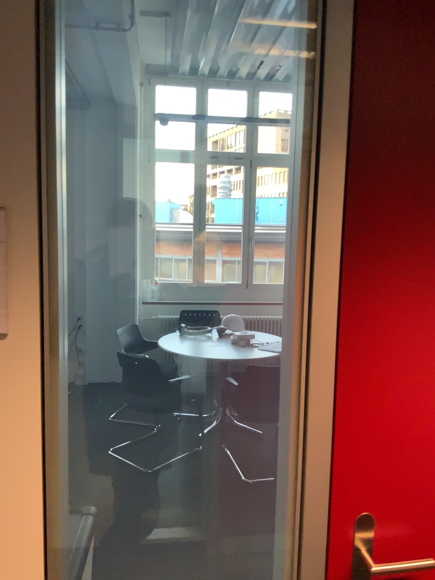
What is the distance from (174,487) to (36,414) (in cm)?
259

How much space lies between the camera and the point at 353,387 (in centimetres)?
91

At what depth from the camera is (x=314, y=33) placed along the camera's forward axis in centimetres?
85

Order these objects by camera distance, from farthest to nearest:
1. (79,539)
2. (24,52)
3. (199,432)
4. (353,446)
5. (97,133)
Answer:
(199,432)
(79,539)
(97,133)
(353,446)
(24,52)

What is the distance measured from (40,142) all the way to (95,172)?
1.53 m

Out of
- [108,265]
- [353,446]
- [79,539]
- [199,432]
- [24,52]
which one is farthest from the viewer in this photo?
[199,432]

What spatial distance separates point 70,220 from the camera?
2203 millimetres

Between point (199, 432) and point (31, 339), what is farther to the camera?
point (199, 432)

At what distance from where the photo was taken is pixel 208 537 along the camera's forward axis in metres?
2.66

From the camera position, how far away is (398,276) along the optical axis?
2.96 feet

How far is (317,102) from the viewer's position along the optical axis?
852 mm

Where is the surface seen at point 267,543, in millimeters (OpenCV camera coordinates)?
(273, 1397, 2582)

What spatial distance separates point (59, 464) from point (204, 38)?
4.11m

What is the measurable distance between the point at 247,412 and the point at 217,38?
3133 millimetres

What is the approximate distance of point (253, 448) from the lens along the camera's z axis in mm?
3689

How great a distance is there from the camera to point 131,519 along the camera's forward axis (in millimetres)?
2791

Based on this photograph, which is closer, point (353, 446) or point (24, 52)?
point (24, 52)

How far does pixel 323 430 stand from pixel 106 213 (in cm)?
165

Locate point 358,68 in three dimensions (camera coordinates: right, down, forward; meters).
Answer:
(0.25, -0.38, 0.86)

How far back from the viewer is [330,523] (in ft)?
3.07

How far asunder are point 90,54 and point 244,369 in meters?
2.50

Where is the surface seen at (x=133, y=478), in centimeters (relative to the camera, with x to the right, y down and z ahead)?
(-56, 132, 327)

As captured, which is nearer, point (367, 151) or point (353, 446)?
point (367, 151)
